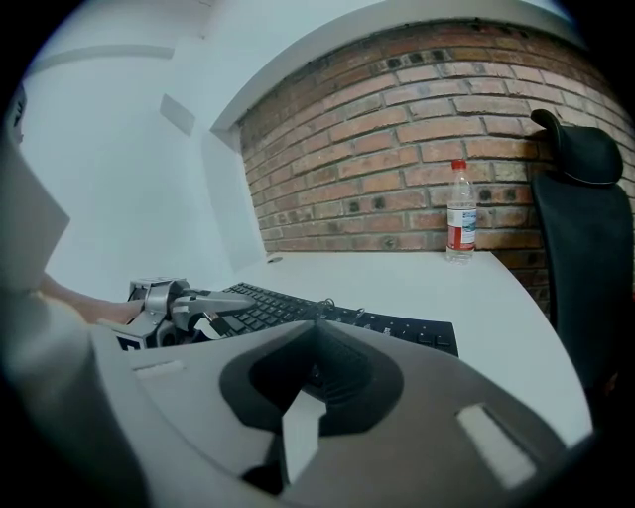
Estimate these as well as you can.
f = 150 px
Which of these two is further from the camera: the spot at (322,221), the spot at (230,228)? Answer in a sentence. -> From the camera's viewpoint, the farther of the spot at (322,221) and the spot at (230,228) is the spot at (230,228).
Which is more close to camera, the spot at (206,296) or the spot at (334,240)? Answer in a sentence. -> Between the spot at (206,296) and the spot at (334,240), the one that comes first in depth is the spot at (206,296).
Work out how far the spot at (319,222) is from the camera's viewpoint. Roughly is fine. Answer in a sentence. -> The distance from the camera to the spot at (319,222) is 58 centimetres.
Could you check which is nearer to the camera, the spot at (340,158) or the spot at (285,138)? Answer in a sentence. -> Depth-wise, of the spot at (340,158) and the spot at (285,138), the nearer is the spot at (340,158).
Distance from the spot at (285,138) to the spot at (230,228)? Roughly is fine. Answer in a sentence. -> The spot at (230,228) and the spot at (285,138) sit about 50 centimetres from each other.
